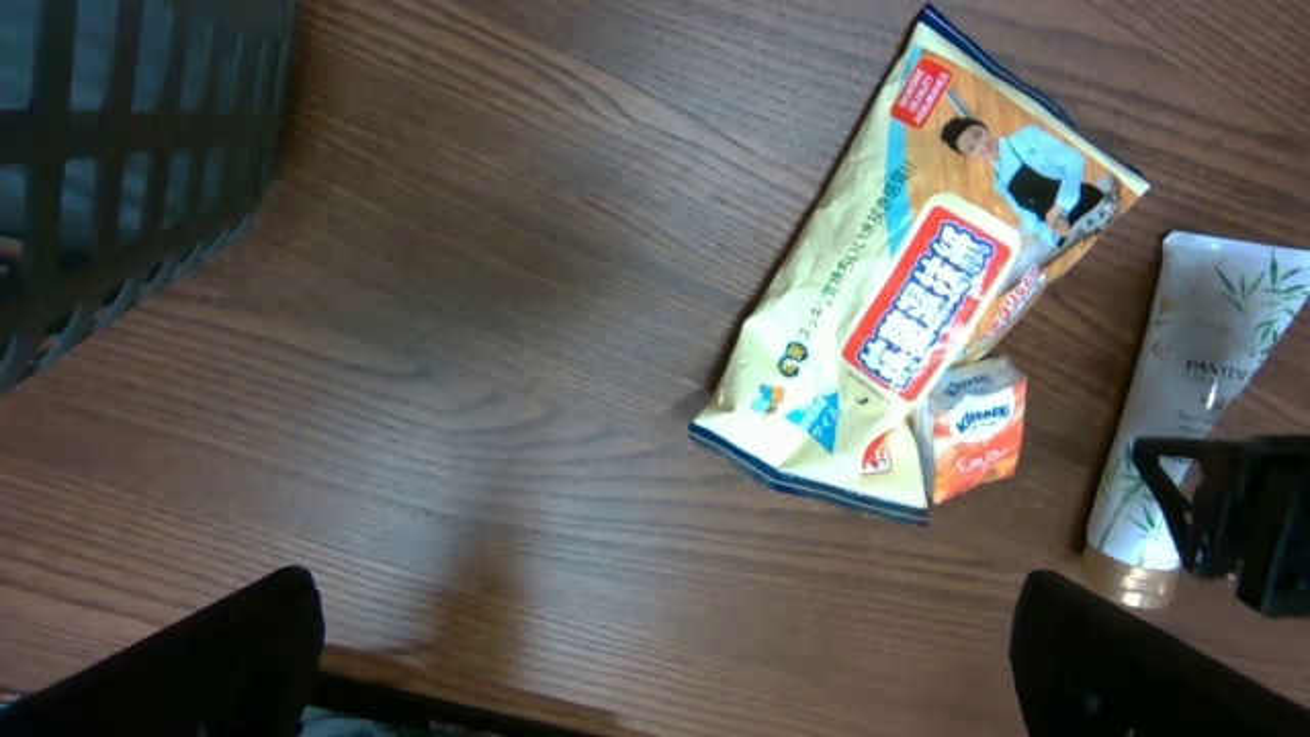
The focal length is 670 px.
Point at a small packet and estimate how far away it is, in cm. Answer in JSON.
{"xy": [971, 416], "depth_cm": 34.4}
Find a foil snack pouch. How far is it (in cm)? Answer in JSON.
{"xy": [975, 195], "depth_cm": 32.1}
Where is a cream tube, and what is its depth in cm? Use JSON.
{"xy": [1235, 285], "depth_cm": 34.4}
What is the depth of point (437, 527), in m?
0.366
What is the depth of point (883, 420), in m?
0.351
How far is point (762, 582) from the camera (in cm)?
40.3
